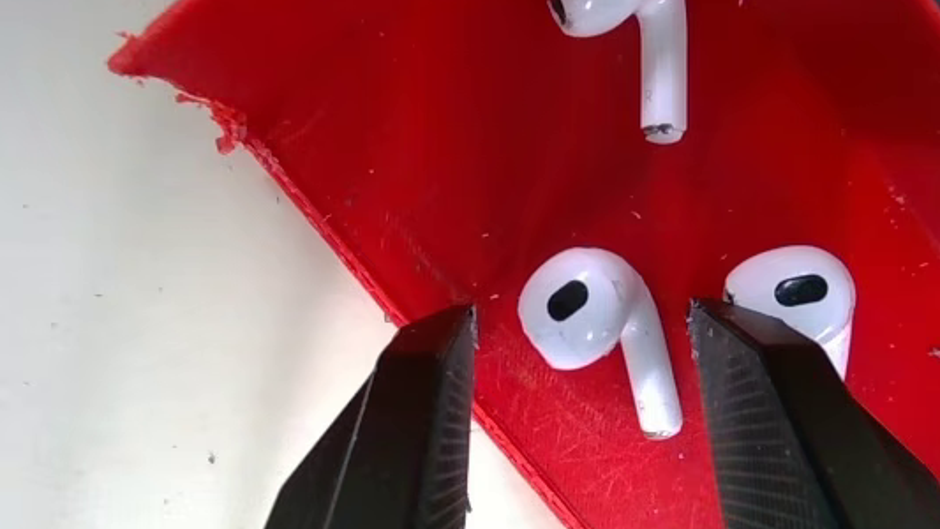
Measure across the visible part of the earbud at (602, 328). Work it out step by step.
Actual span ≈ 3.2 cm
Endpoints: (540, 266), (680, 406)
Span in the image = √((680 − 540)² + (406 − 266)²) = 198 px
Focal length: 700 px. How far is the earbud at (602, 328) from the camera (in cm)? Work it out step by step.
Distance = focal length × actual span ÷ span in the image = 700 × 3.2 ÷ 198 = 11.3 cm
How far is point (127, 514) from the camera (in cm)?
12.3
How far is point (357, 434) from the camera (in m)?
0.066
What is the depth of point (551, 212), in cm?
11.4
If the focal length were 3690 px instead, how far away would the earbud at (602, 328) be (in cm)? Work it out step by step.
Distance = focal length × actual span ÷ span in the image = 3690 × 3.2 ÷ 198 = 59.6 cm
